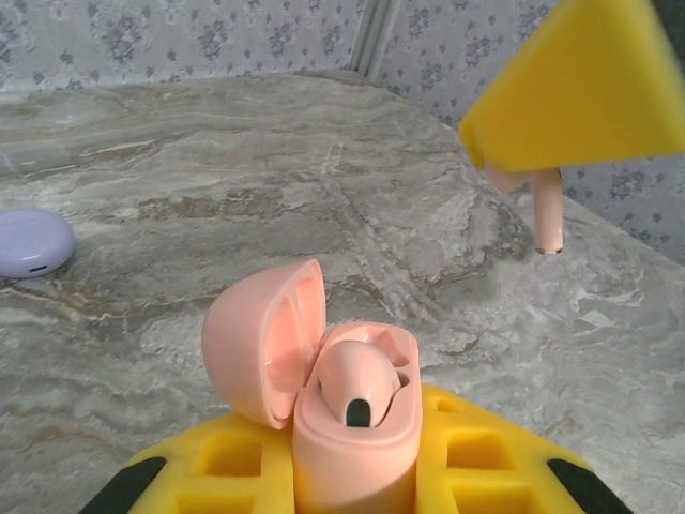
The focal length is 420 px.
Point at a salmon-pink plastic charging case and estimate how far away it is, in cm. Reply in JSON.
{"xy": [346, 382], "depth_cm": 6.3}
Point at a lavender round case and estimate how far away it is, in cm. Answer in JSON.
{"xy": [36, 238], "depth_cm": 24.1}
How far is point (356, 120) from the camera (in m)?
0.556
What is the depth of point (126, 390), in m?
0.212
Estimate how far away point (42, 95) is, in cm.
38.5
